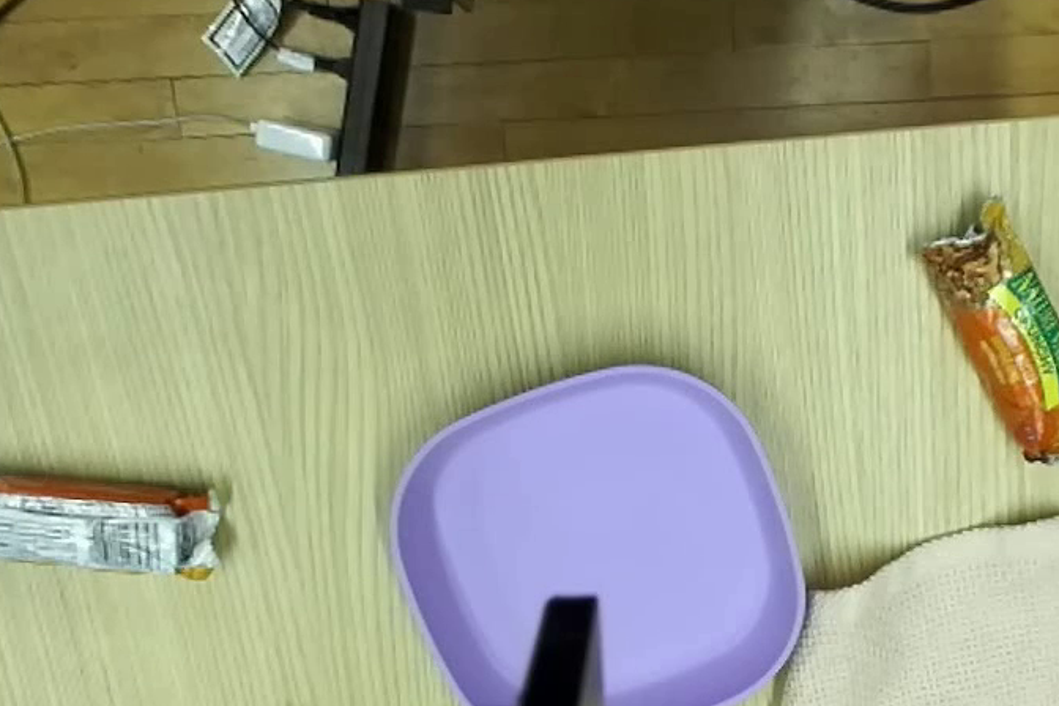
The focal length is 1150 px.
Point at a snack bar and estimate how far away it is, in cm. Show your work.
Location: (1020, 336)
Edges: (968, 358), (1057, 314)
Apparent span = sqrt((1057 - 968)**2 + (358 - 314)**2) = 99 px
Actual span ~ 4.4 cm
Depth = focal length * actual span / apparent span = 1150 * 4.4 / 99 = 51.1 cm
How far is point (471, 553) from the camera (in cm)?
57.5
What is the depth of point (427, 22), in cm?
116.2
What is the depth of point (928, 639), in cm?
60.2
